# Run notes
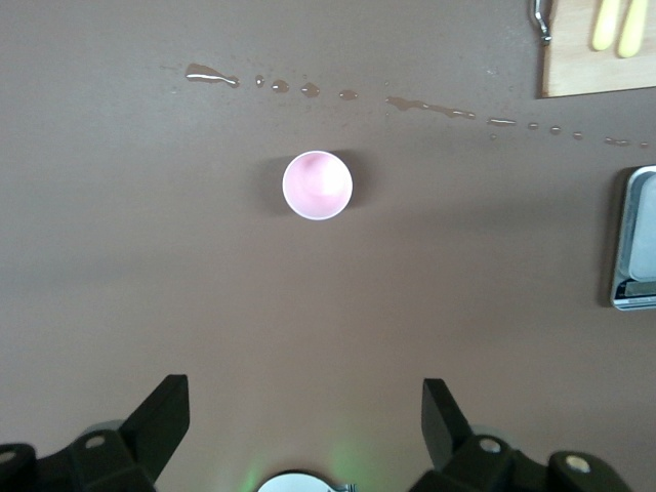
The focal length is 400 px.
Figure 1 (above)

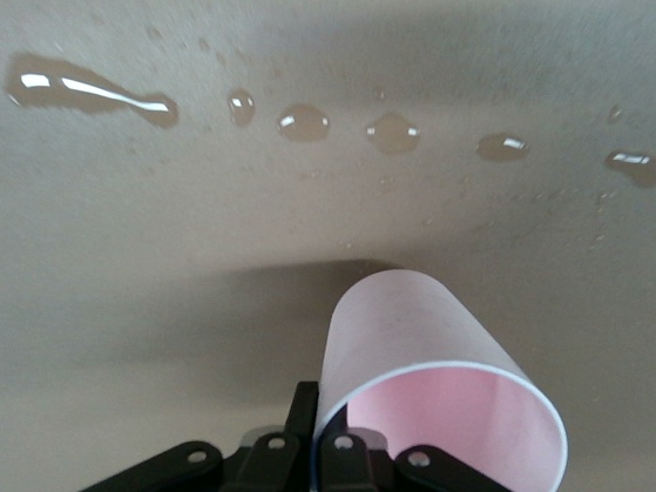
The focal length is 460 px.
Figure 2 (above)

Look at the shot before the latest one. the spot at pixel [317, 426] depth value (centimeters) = 64.7
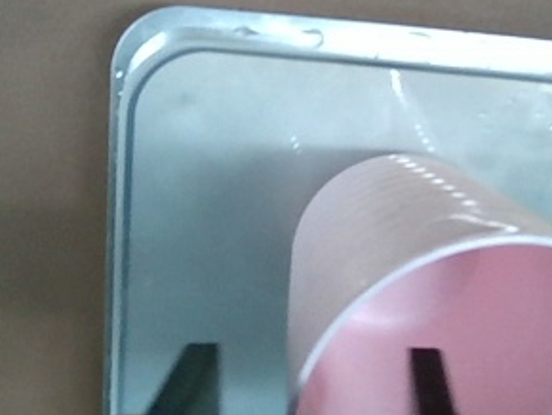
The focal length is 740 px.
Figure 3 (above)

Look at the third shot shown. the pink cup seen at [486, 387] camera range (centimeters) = 20.2
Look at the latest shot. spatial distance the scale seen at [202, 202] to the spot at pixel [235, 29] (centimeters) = 4.8
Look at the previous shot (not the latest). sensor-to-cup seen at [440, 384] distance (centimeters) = 20.6
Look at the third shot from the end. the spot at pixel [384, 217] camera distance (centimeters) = 53.5
